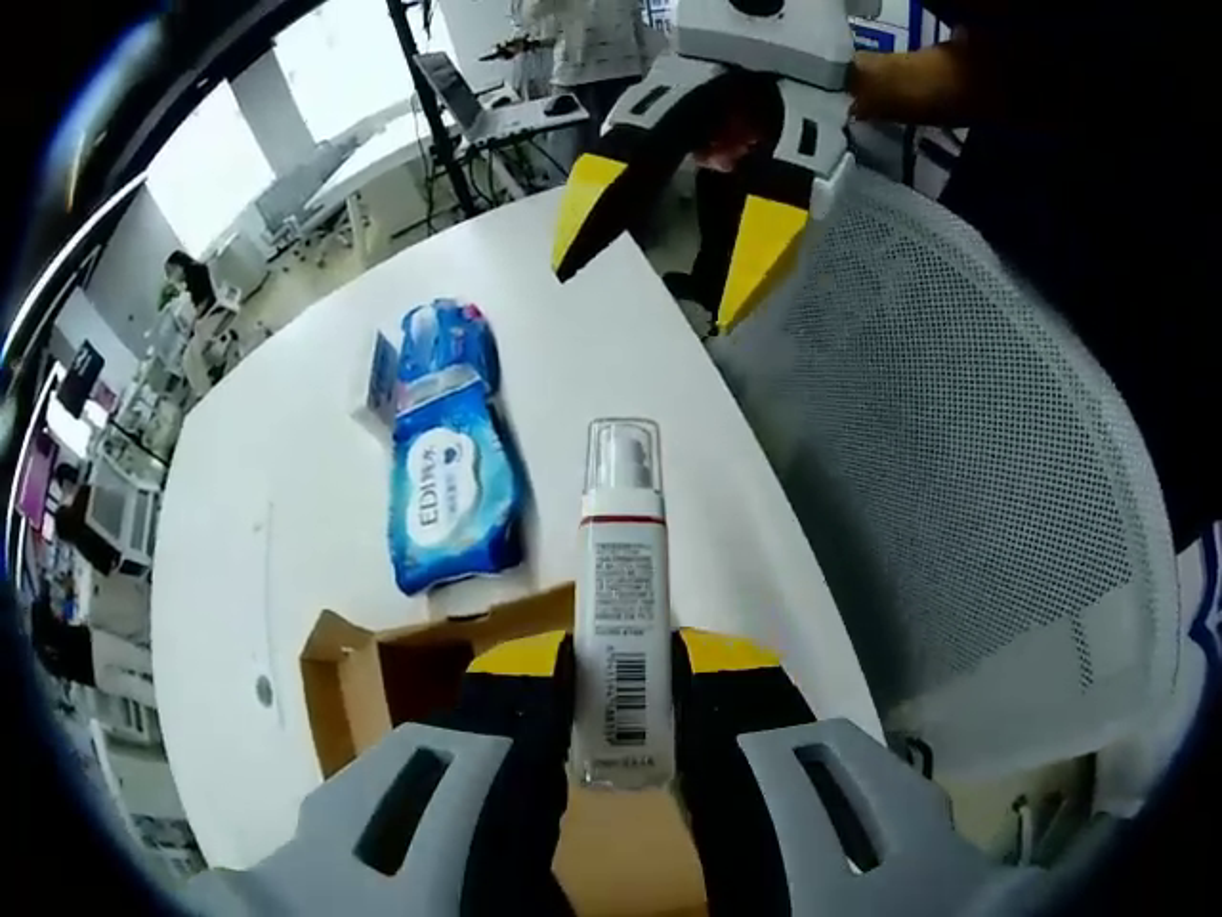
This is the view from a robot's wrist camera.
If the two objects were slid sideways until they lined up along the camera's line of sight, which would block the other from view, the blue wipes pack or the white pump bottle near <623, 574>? The white pump bottle.
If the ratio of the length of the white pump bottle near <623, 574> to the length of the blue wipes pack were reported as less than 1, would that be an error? No.
